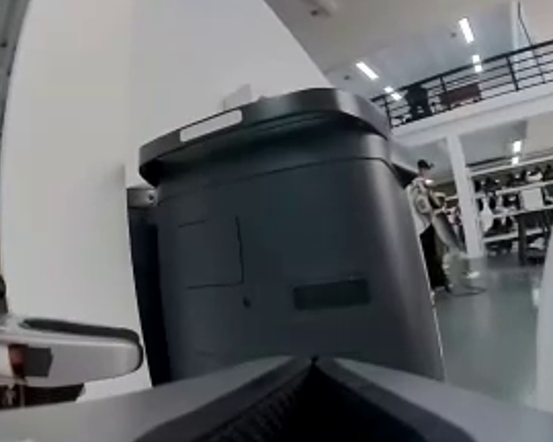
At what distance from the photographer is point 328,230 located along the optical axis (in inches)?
18.90

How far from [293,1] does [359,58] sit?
5.790 feet

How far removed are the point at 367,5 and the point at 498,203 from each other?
4525 millimetres

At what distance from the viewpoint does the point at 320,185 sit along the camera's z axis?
0.489 metres

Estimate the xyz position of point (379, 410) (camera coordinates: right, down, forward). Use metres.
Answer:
(0.026, 0.051, 0.072)

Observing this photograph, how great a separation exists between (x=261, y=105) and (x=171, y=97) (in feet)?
4.879

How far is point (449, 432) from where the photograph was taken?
0.185 ft

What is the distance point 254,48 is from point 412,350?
2.608 metres

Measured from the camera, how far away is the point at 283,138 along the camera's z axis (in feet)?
1.637

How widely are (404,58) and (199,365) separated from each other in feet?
21.479

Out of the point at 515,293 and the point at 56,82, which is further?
the point at 515,293

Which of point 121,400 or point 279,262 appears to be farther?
point 279,262

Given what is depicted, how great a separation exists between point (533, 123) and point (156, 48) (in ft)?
18.732

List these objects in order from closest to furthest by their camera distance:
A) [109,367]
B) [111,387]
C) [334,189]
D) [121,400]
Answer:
[121,400] → [109,367] → [334,189] → [111,387]

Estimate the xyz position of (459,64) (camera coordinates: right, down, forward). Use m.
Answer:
(3.597, -3.129, 5.041)

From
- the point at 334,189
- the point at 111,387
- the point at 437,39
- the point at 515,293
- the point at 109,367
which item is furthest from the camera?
the point at 437,39

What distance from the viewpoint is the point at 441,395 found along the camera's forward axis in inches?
2.81

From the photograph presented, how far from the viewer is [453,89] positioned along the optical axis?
16.180 feet

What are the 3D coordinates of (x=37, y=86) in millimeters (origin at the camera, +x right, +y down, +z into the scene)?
(-462, -246, 492)

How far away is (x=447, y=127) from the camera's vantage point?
4.844 m

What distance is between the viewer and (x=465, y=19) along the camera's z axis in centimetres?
440.8

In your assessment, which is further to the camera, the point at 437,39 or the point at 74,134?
the point at 437,39

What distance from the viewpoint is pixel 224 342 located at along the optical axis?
554mm
